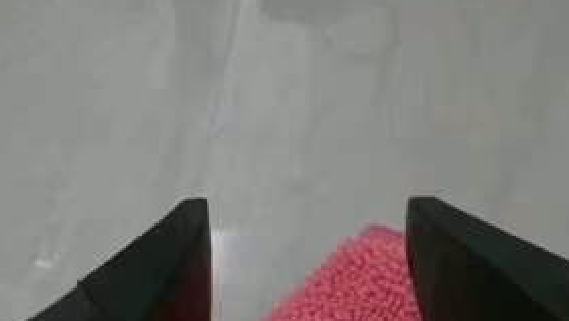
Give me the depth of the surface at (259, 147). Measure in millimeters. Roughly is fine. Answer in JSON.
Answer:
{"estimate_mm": 206}
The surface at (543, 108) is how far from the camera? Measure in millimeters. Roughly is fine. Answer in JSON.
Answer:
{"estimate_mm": 220}
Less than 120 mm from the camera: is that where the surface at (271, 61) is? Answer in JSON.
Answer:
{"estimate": false}
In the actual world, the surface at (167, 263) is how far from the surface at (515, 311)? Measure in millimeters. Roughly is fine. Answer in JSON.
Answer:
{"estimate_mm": 40}
